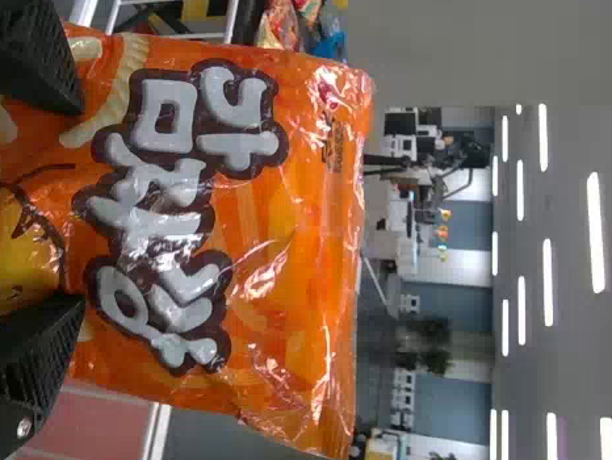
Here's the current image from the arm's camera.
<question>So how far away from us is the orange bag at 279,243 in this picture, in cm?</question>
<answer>16.9</answer>
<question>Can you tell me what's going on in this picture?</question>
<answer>A black gripper is holding a shiny snack bag with Korean writing on it, in a large indoor room with rows of ceiling lights, and the view is turned sideways.</answer>
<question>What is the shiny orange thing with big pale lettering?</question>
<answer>A snack bag</answer>
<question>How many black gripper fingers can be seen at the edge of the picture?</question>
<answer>Two</answer>
